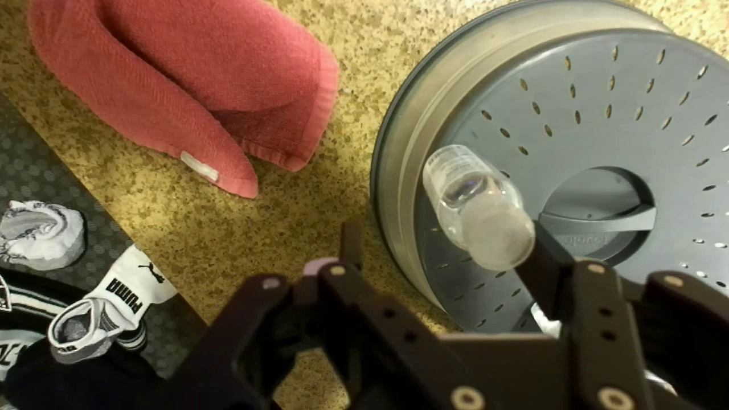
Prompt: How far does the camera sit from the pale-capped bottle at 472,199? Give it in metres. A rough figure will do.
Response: approximately 0.16 metres

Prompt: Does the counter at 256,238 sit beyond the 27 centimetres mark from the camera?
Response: yes

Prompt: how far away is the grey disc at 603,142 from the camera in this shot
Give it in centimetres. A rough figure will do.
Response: approximately 23 centimetres

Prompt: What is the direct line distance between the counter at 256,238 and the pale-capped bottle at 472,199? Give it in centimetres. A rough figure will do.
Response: approximately 22 centimetres

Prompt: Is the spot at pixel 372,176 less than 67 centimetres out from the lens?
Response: yes

